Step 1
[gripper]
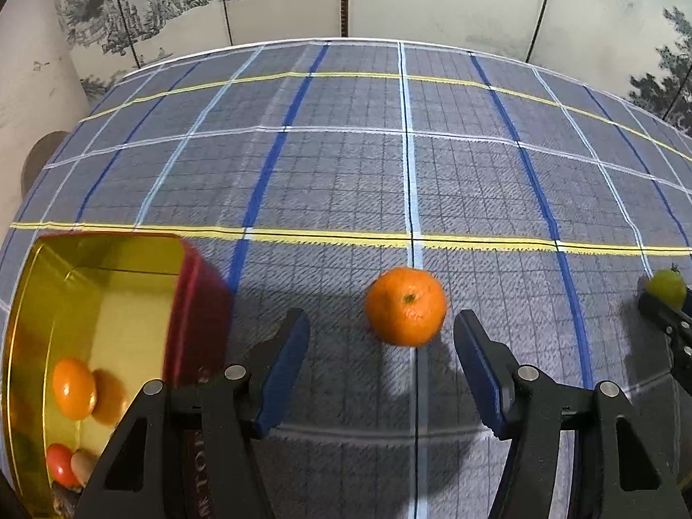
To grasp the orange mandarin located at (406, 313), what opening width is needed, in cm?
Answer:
Approximately 3.8cm
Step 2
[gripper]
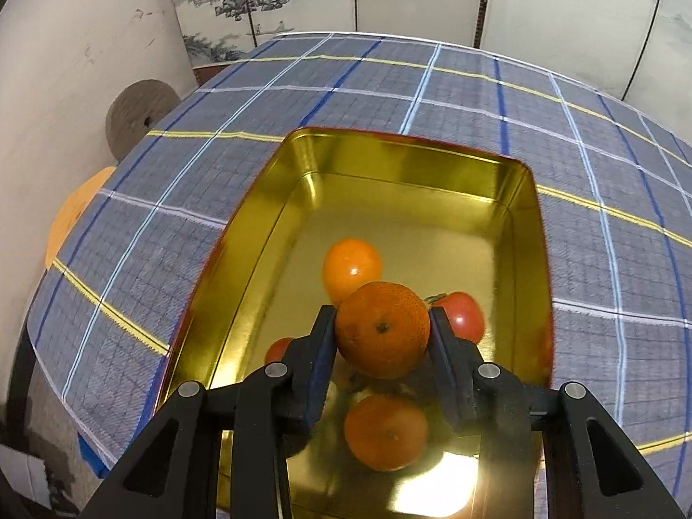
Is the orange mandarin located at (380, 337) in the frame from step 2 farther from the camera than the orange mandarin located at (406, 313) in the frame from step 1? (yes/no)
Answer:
No
